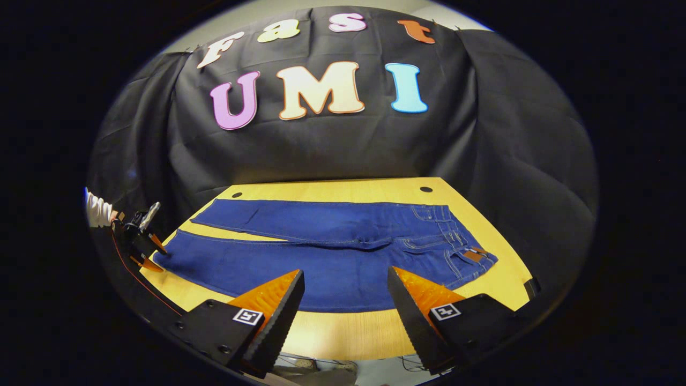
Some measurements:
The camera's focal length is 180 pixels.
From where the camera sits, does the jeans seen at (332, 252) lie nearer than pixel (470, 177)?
yes
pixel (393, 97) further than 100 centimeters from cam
no
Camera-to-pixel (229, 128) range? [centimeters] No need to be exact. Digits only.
59
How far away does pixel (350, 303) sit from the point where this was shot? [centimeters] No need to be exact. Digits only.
23
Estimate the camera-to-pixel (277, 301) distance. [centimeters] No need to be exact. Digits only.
9
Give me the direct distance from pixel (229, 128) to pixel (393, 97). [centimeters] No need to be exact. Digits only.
75
